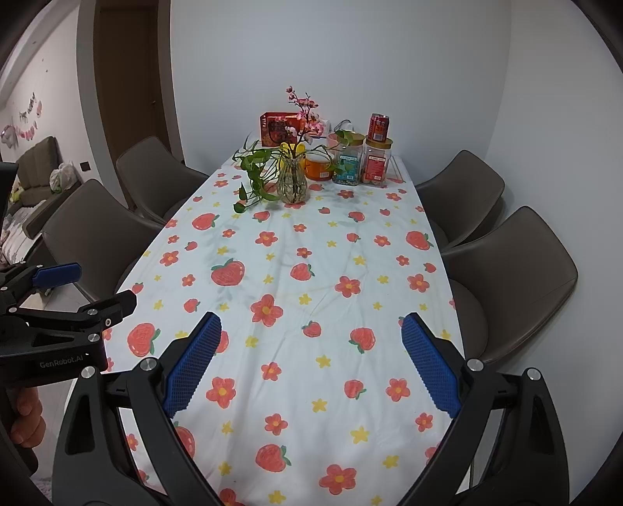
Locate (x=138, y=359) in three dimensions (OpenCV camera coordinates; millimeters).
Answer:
(-332, 210, 337)

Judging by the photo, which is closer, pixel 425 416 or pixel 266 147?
pixel 425 416

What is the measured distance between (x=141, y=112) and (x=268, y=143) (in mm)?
1950

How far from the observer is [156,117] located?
198.5 centimetres

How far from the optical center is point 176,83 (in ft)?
3.03

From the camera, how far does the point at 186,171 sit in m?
1.21

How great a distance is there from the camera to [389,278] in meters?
0.52

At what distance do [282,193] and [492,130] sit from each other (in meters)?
1.14

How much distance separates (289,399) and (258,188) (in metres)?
0.63

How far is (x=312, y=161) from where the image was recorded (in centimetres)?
78.0

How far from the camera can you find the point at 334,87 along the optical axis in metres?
0.92

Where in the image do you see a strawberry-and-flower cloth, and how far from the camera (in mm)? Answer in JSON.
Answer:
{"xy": [312, 280], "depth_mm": 505}

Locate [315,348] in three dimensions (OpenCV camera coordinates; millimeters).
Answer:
(8, 173, 395)

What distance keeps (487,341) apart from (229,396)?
0.89 metres

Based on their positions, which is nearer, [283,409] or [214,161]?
[283,409]

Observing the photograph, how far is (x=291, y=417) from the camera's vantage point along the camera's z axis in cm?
30.3

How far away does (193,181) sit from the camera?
1250mm

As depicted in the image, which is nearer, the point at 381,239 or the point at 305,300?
the point at 305,300
